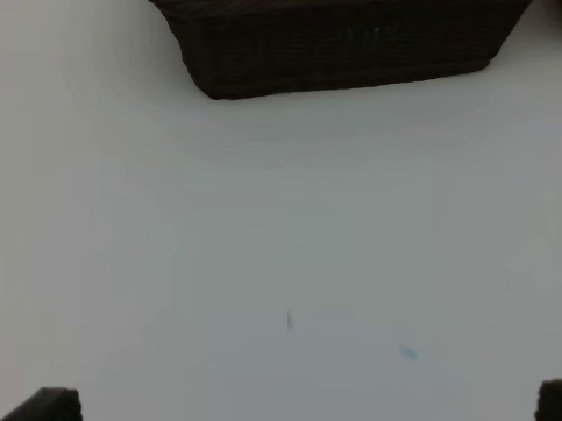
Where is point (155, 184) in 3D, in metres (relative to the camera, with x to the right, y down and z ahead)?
(-0.080, -0.017, 0.454)

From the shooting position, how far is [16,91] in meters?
0.51

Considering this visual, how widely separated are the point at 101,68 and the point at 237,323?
245 millimetres

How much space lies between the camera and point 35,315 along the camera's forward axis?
38.7 cm

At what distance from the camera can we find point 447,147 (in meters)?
0.48

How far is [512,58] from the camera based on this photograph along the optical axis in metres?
0.55

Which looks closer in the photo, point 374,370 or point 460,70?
point 374,370

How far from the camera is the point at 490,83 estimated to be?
0.53 m

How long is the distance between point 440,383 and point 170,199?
7.79 inches

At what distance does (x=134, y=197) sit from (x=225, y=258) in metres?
0.08

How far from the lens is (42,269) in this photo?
1.339ft

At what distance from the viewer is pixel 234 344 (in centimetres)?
37.7

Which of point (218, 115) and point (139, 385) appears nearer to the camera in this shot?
point (139, 385)

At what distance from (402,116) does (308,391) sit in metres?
0.22

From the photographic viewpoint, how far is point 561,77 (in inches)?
20.96

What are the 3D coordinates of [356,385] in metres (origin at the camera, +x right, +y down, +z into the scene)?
(0.039, 0.090, 0.362)

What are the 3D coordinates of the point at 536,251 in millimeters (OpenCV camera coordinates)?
(153, 25, 422)

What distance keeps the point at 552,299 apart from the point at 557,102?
177mm

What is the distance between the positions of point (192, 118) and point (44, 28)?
15.5 cm

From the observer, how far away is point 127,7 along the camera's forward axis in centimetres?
57.8
